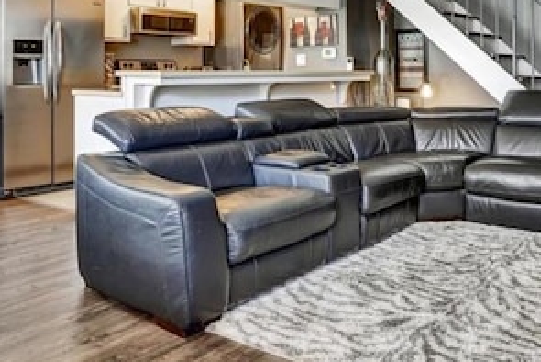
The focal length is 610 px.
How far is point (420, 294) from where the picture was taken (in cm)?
297

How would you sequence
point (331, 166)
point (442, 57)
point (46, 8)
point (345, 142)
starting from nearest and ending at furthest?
point (331, 166)
point (345, 142)
point (46, 8)
point (442, 57)

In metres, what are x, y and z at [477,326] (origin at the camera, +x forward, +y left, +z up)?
(2.60, -0.88, -0.61)

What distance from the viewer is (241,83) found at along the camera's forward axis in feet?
16.6

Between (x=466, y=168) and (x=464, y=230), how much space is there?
530mm

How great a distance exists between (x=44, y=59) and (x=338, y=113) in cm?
277

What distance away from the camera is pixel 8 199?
5624 mm

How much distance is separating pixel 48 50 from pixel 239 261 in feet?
12.1

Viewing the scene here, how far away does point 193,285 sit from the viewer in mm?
2617

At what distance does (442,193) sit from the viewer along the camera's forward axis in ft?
14.4

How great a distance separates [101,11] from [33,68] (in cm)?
84

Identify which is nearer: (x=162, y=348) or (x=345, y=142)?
(x=162, y=348)

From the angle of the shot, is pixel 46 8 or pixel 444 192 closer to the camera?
pixel 444 192

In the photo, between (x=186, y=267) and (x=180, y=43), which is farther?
(x=180, y=43)

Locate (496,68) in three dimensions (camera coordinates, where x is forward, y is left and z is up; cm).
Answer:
(555, -215, 106)

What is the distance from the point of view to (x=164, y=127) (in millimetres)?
3504

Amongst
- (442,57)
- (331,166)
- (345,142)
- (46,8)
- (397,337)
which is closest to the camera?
(397,337)

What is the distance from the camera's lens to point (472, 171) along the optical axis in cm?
433

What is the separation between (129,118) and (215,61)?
428 cm

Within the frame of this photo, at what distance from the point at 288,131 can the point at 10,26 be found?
2814 mm

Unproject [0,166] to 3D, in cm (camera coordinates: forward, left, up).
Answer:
(559, 232, 15)

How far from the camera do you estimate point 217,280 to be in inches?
107

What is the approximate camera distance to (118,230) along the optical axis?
2902 mm
